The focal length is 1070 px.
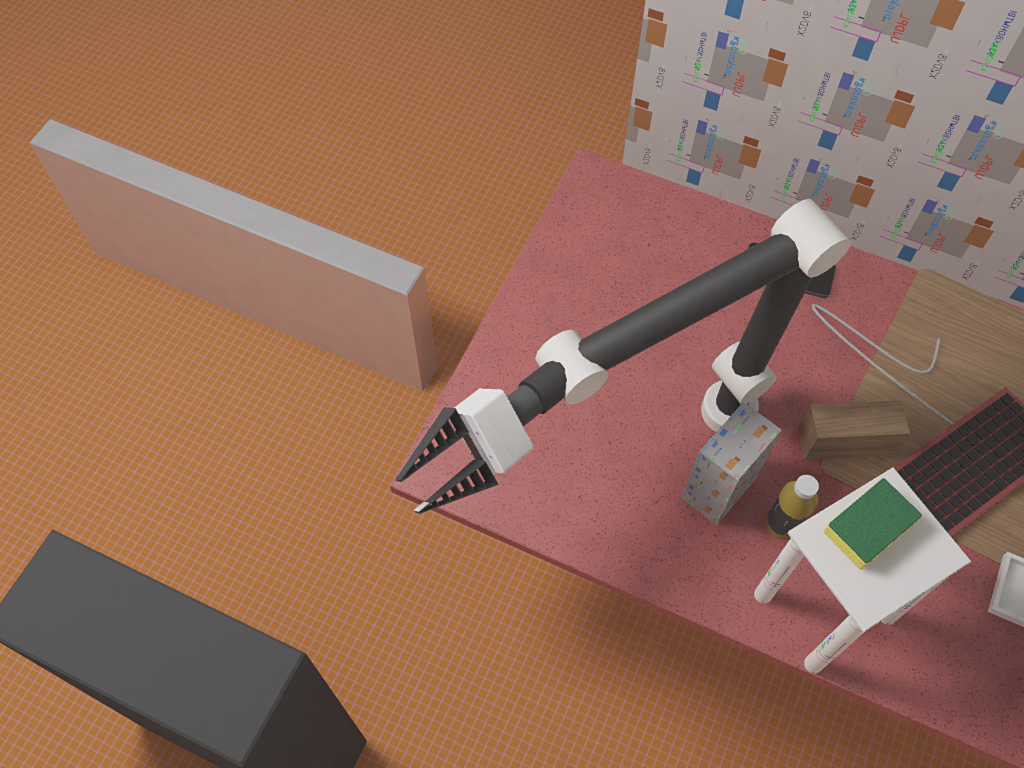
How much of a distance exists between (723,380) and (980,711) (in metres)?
0.57

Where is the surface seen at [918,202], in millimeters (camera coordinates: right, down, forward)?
(810, -362, 2123)

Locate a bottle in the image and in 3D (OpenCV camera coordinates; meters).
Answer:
[792,506], at (0.389, 0.170, 1.476)

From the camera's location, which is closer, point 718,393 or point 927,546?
point 927,546

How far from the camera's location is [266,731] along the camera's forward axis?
4.655 feet

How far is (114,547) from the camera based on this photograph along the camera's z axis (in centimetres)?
226.0

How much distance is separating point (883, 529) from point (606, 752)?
992 millimetres

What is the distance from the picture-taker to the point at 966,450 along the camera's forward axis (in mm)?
1618

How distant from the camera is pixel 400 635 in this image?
2.17 m

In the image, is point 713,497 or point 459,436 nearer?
point 459,436

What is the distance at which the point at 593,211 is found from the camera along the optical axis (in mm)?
1851

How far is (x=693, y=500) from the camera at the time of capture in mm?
1577

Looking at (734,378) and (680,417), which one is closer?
(734,378)

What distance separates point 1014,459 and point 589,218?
779 millimetres

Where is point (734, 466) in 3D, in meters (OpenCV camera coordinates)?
(0.301, 0.111, 1.439)

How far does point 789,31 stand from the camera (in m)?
1.92

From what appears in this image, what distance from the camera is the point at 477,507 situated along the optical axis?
1.59m

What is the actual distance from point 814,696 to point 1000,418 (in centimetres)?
75.5
